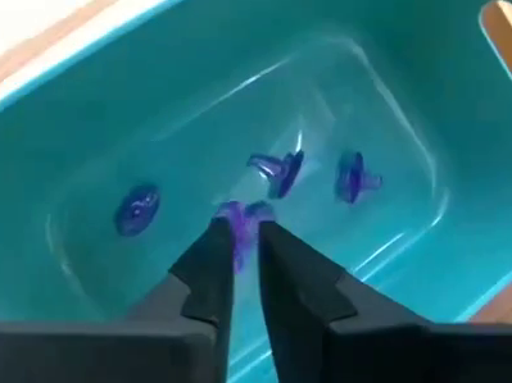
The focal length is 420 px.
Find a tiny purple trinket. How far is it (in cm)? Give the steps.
Location: (356, 179)
Edge pixels: (336, 193), (365, 169)
Size in the image = √((365 − 336)² + (193 − 169)²) = 38 px
Physical size ≈ 1.8 cm
Depth = focal length × physical size ÷ size in the image = 420 × 1.8 ÷ 38 = 19.9 cm
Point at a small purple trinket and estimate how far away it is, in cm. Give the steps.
Location: (136, 211)
Edge pixels: (123, 235), (151, 184)
Size in the image = √((151 − 123)² + (235 − 184)²) = 58 px
Physical size ≈ 2.4 cm
Depth = focal length × physical size ÷ size in the image = 420 × 2.4 ÷ 58 = 17.4 cm
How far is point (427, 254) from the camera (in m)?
0.190
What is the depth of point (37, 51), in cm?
17.5
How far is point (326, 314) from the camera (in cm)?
6.0
